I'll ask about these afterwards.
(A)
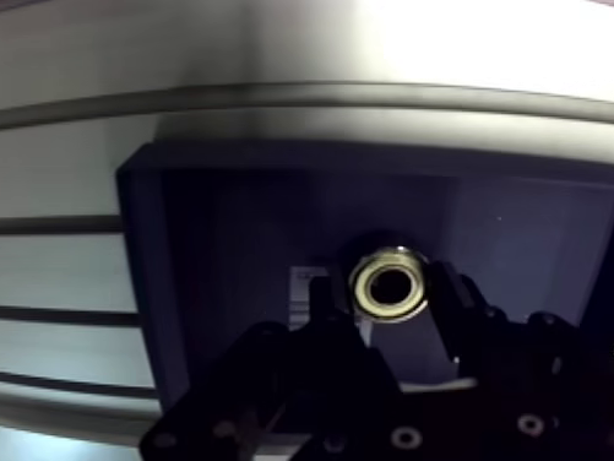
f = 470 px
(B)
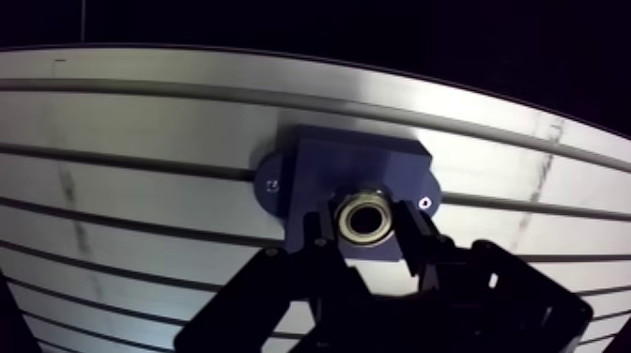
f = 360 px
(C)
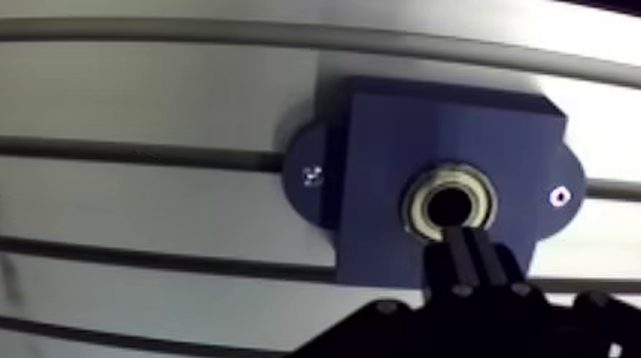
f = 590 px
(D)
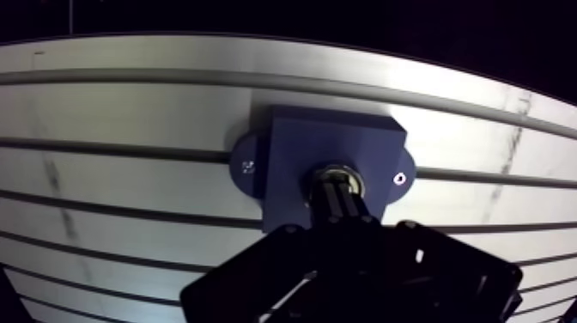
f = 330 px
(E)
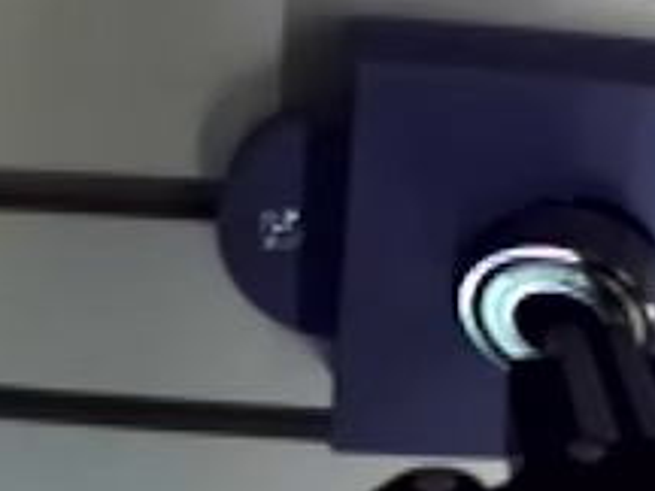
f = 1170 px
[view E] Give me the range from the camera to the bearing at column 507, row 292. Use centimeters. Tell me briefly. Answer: I'd estimate 18.5 centimetres.
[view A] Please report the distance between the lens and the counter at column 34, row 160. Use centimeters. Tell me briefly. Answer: Maybe 17.2 centimetres.
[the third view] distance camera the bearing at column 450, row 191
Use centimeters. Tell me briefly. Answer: 19.8 centimetres or so.
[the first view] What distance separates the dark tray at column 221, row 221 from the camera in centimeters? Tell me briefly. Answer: It's 17.9 centimetres away.
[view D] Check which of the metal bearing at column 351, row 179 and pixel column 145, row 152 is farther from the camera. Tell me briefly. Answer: Pixel column 145, row 152 is more distant.
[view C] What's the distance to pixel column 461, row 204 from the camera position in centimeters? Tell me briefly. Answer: Pixel column 461, row 204 sits about 20.0 centimetres away.
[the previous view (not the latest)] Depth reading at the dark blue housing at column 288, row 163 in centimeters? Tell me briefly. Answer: 17.8 centimetres from the camera.
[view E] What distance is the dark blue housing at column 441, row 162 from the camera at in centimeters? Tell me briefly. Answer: 18.3 centimetres.
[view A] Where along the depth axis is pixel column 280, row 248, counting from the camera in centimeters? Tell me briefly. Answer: Somewhere near 18.4 centimetres.
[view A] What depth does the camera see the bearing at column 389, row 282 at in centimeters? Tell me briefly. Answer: Approximately 18.0 centimetres.
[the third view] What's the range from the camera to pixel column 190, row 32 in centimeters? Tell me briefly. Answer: 20.9 centimetres, roughly.
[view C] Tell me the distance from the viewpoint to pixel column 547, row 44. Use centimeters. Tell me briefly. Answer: Maybe 20.0 centimetres.
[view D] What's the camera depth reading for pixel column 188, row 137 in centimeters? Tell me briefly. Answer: Looks like 19.7 centimetres.
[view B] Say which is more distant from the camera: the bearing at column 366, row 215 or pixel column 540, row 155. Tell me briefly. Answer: The more distant is pixel column 540, row 155.
